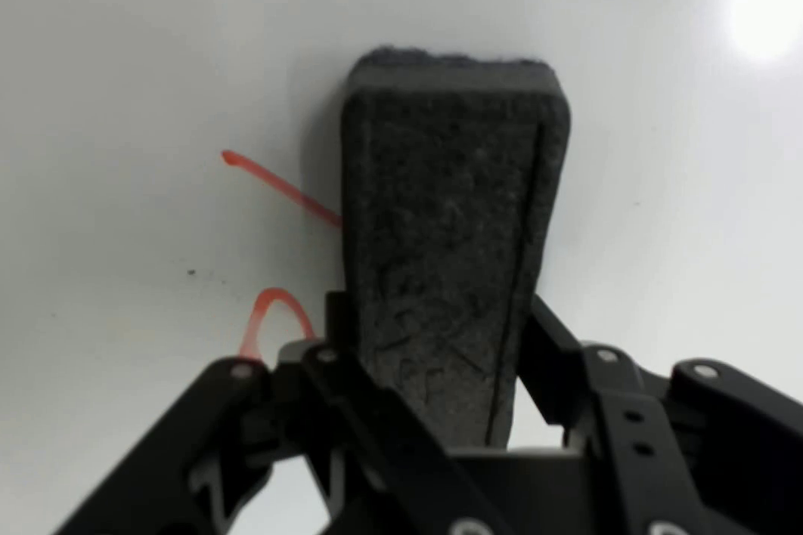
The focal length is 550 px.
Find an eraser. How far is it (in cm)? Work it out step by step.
Location: (448, 210)
Edge pixels: (342, 240), (541, 259)
Span in pixels = √((541 - 342)² + (259 - 240)²) = 200 px
True span ≈ 4.9 cm
Depth = focal length × true span / span in pixels = 550 × 4.9 / 200 = 13.5 cm
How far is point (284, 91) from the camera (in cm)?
15.6
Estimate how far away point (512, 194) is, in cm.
12.8
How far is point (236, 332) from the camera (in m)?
0.199
